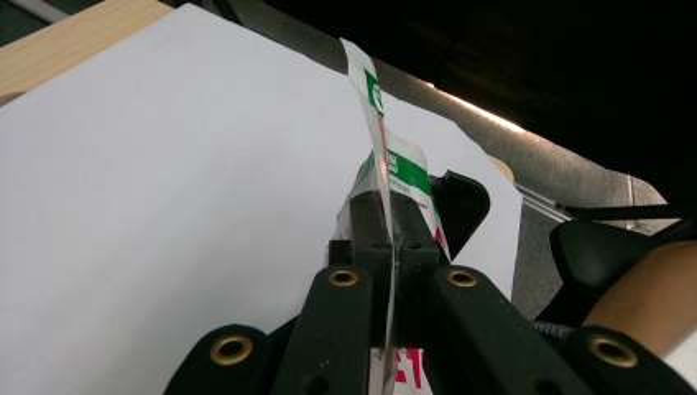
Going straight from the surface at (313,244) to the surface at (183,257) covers 11 centimetres.
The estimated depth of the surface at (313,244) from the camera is 32 centimetres.
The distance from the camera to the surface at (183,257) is 29 centimetres.
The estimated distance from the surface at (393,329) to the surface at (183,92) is 39 centimetres.
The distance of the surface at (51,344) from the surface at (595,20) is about 135 centimetres.
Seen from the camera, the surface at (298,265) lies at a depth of 31 centimetres.
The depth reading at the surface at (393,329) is 8 centimetres.
